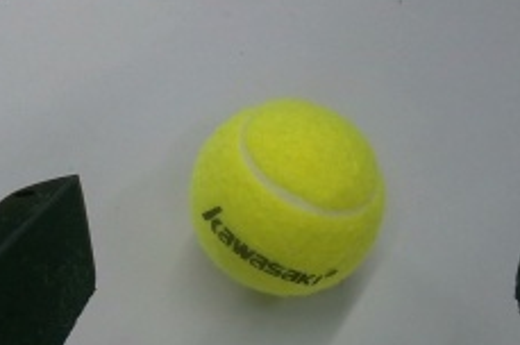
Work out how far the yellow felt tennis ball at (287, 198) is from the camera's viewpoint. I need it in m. 0.139 metres
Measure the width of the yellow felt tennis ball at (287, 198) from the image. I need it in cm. 6.1 centimetres
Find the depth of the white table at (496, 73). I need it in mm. 271 millimetres
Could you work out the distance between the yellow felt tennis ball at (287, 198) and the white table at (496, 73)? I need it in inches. 7.7 inches
